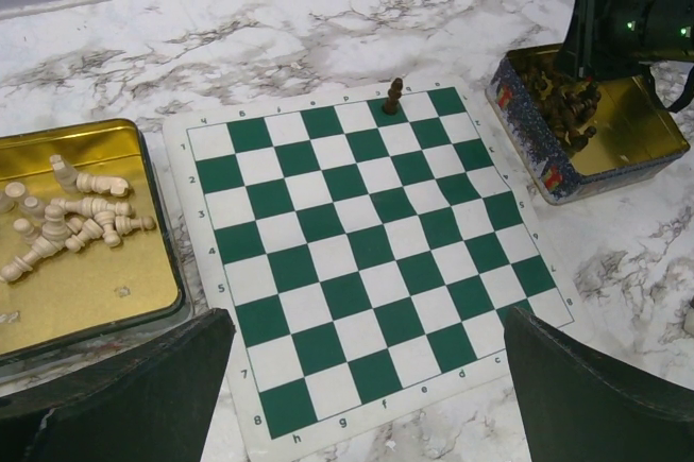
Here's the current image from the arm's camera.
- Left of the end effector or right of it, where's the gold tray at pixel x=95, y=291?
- left
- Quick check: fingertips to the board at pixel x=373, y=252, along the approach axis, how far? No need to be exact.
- 20 cm
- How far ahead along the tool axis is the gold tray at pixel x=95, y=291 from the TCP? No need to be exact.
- 13 cm
